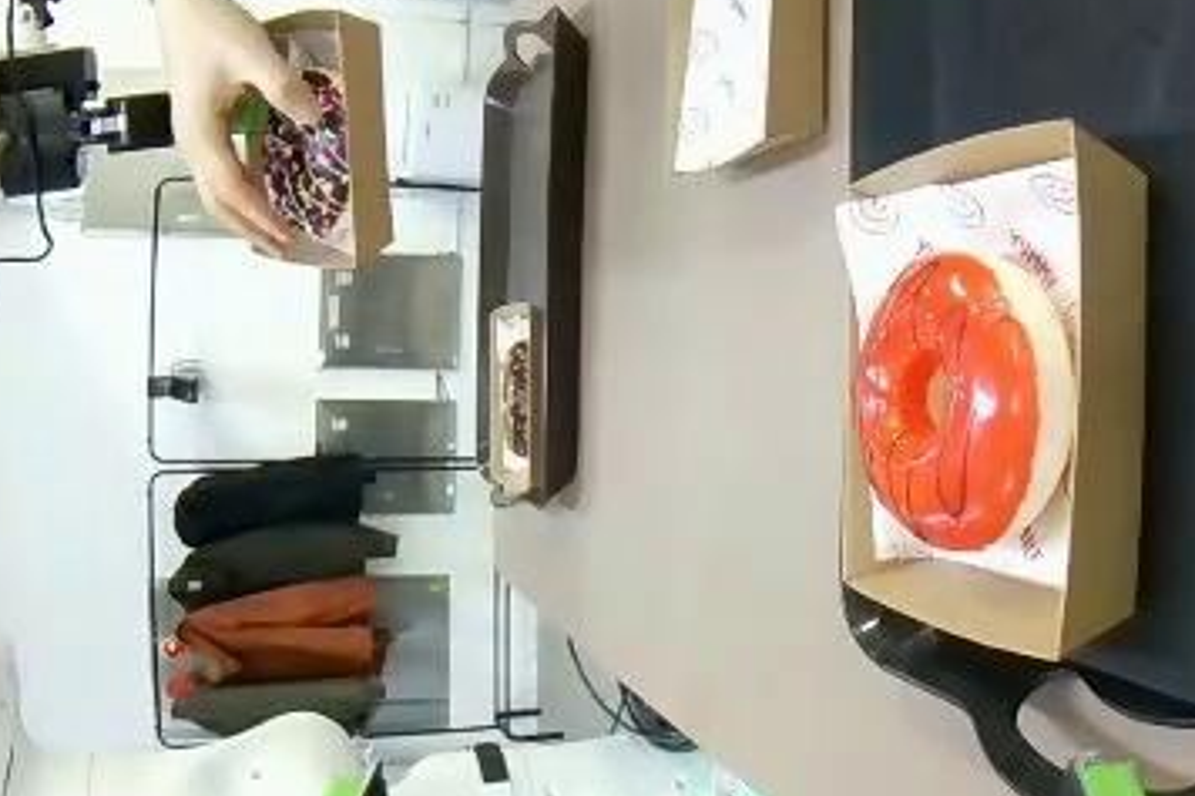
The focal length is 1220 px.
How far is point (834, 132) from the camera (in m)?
0.518
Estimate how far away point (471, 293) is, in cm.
446.8
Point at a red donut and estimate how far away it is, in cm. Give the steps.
Pixel: (961, 377)
Opposite edges: (965, 256), (965, 549)
Size in the image = 549 - 256 = 293 px
Real size ≈ 8.9 cm
Depth = focal length × real size / size in the image = 1220 × 8.9 / 293 = 37.1 cm
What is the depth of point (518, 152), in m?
1.071
